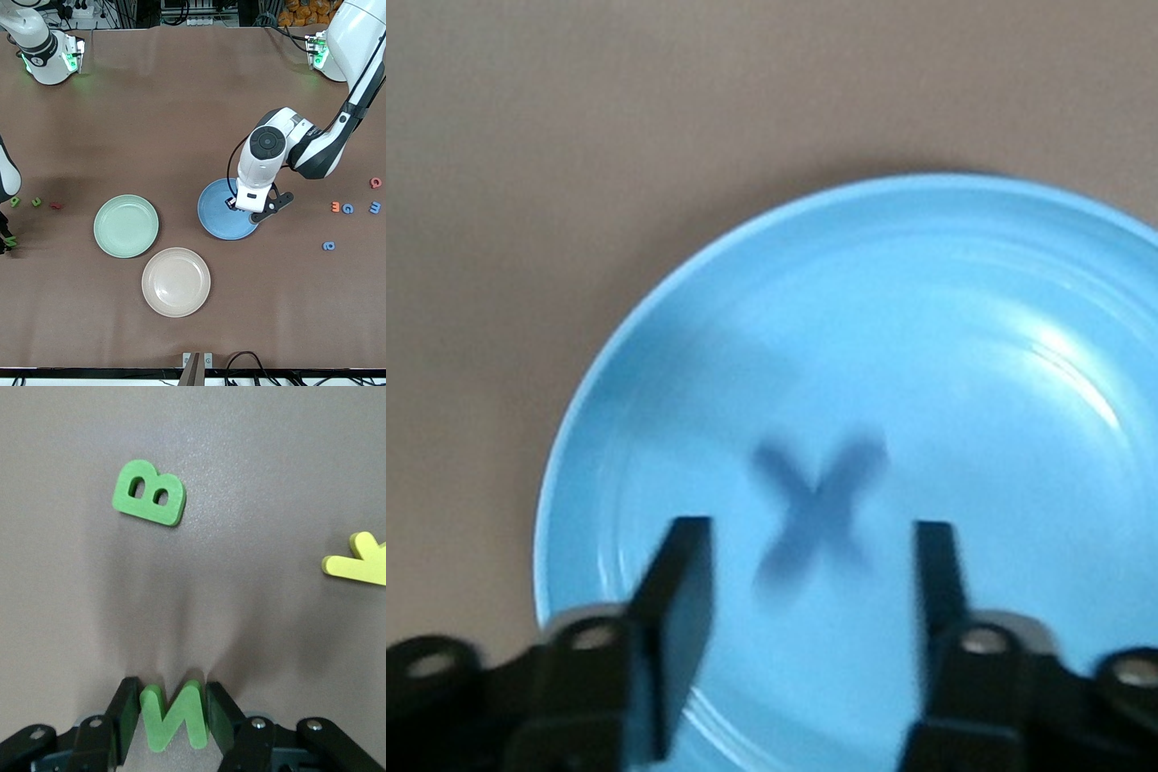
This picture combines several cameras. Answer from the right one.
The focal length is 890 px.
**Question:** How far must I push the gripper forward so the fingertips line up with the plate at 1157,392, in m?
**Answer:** about 0.068 metres

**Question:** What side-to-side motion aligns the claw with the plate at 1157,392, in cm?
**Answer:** right: 8.6 centimetres

